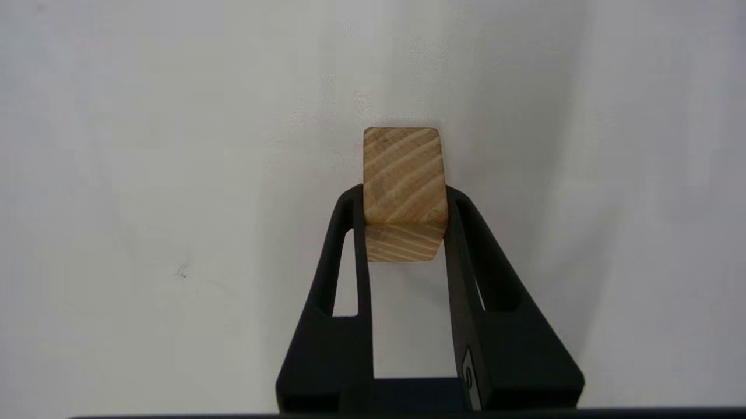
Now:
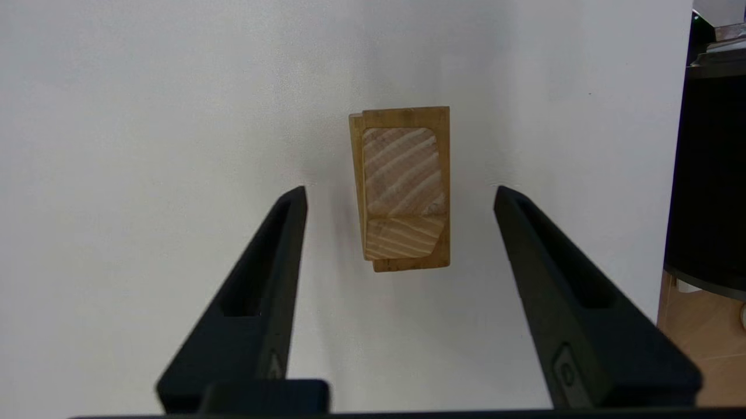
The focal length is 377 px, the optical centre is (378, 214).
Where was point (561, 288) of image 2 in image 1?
on the gripper
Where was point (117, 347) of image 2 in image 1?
out of view
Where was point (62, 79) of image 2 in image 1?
out of view
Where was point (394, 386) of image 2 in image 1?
out of view
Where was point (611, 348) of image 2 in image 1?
on the gripper
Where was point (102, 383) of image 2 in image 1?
out of view
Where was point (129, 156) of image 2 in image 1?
out of view
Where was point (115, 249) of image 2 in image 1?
out of view
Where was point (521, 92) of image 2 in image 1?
out of view
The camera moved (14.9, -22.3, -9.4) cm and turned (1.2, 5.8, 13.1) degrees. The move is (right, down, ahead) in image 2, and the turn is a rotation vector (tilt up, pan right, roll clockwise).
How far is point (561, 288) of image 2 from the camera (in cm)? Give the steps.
In image 1: it moves with the camera, so can't triangulate
Estimated depth ~ 8.7 cm
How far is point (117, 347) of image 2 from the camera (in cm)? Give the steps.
In image 1: out of view, so can't triangulate
Estimated depth ~ 19.2 cm
